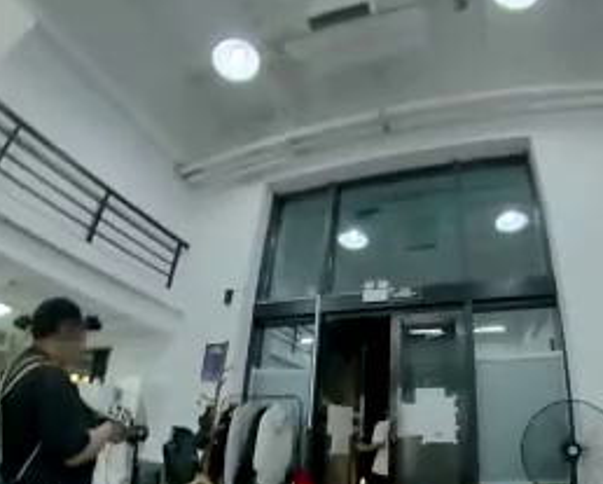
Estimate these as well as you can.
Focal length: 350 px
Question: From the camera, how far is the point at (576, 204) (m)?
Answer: 3.381 meters.

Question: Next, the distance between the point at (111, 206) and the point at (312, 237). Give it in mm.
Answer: 2793 millimeters.

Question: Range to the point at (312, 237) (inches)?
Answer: 209.9 inches.

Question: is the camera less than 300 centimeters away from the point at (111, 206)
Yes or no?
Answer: No.

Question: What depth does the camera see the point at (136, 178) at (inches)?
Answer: 207.8 inches.

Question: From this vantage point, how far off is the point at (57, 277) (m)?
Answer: 3.645 meters.

